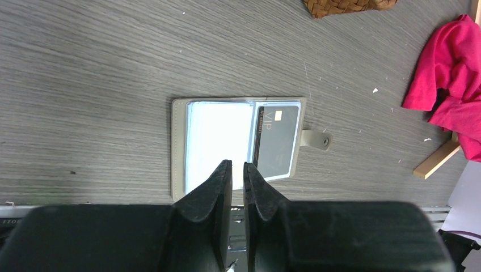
Q: How far must the fingertips go to be at the grey credit card?
A) 13.7 cm B) 6.6 cm
A: A)
Q: How far must the fingertips go to be at the red cloth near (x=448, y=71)?
A) 41.9 cm B) 72.7 cm
A: A)
